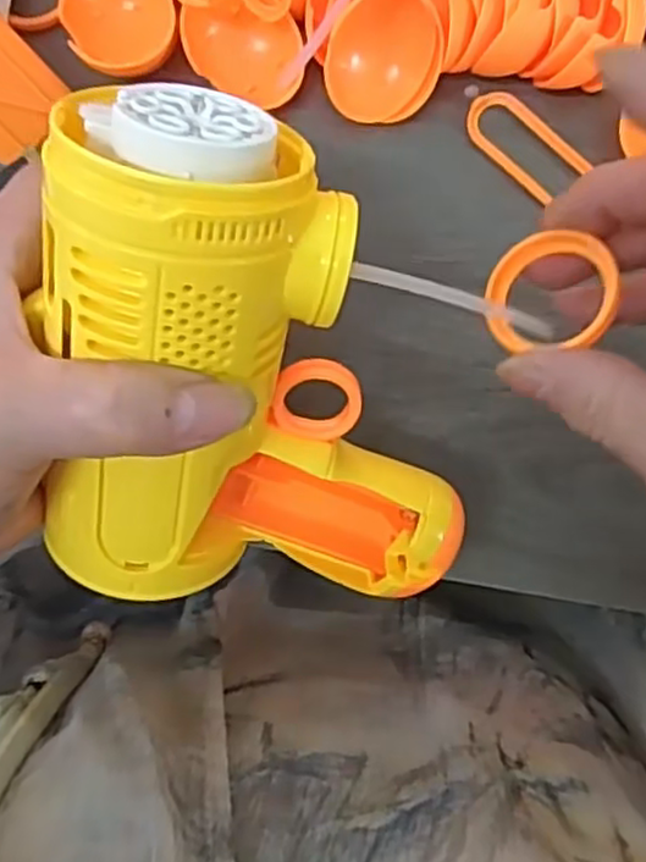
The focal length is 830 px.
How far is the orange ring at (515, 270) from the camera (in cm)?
21.7
